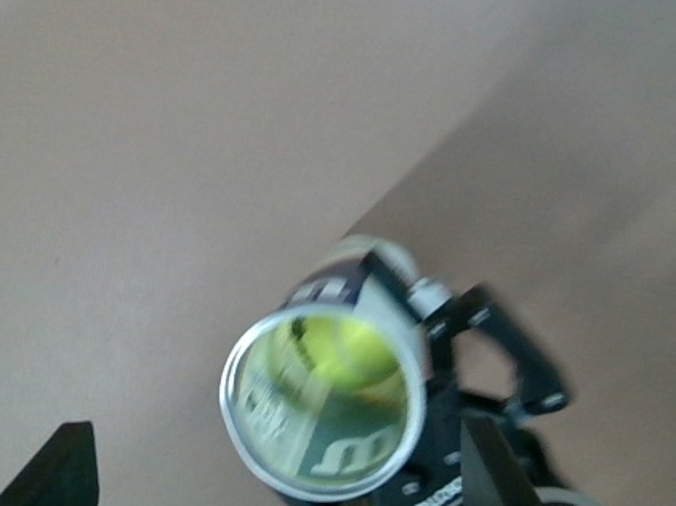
Forward gap along the tool axis between gripper tips and the can located at column 321, row 407, in centimetres? A rough figure will do.

13

Left of the end effector or right of it, where's the can located at column 321, row 407?

right

